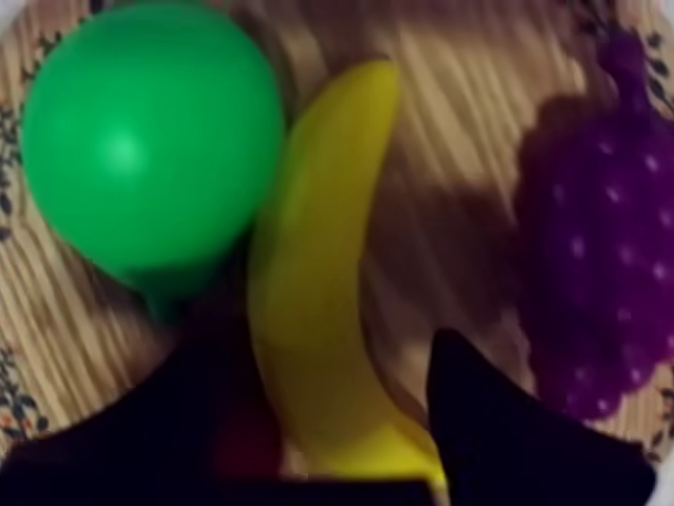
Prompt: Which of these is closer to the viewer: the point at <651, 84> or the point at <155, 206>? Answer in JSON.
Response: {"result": "point at <155, 206>"}

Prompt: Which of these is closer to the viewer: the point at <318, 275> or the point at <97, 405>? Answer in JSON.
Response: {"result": "point at <318, 275>"}

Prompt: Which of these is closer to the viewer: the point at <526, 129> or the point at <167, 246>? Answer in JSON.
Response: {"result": "point at <167, 246>"}

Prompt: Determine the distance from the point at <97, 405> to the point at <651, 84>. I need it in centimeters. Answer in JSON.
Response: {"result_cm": 22.3}

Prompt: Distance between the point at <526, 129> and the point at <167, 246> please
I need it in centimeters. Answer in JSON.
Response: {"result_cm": 11.4}

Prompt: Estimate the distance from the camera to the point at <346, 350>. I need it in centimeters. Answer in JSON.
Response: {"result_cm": 13.8}

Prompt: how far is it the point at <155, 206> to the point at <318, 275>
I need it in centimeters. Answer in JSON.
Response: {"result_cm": 4.6}

